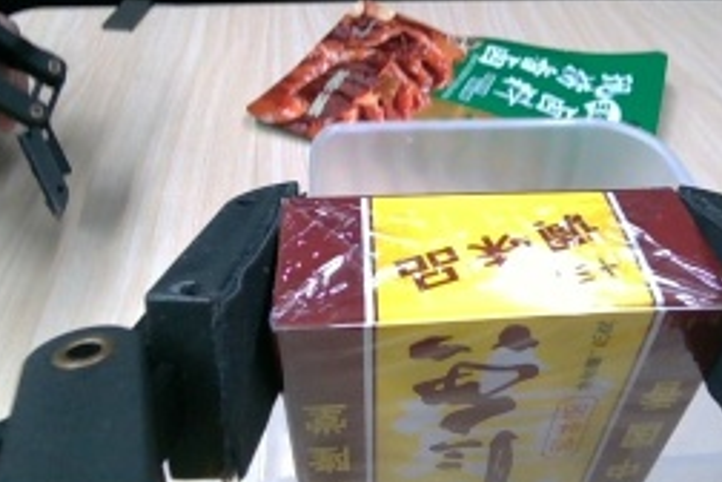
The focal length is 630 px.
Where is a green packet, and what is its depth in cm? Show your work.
Location: (520, 81)
Edge pixels: (456, 77), (662, 90)
Size in the image = √((662 - 456)² + (90 - 77)²) = 206 px
Actual size ≈ 12.8 cm
Depth = focal length · actual size / size in the image = 630 · 12.8 / 206 = 39.1 cm
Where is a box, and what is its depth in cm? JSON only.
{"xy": [502, 322], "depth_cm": 7.5}
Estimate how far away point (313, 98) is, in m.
0.376
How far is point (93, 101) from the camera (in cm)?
37.8
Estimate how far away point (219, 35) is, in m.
0.444
